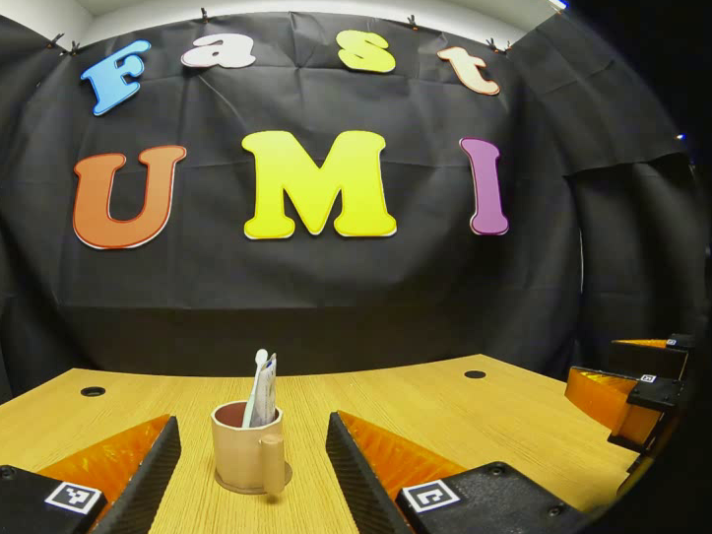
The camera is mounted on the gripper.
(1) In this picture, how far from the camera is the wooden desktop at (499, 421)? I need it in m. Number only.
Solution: 0.395
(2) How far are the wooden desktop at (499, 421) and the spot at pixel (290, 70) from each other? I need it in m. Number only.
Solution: 0.996
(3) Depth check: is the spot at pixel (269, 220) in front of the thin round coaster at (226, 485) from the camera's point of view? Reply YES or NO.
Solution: NO
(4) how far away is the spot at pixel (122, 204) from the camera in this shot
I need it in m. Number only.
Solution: 0.526
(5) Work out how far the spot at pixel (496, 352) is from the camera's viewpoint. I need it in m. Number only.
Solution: 0.768
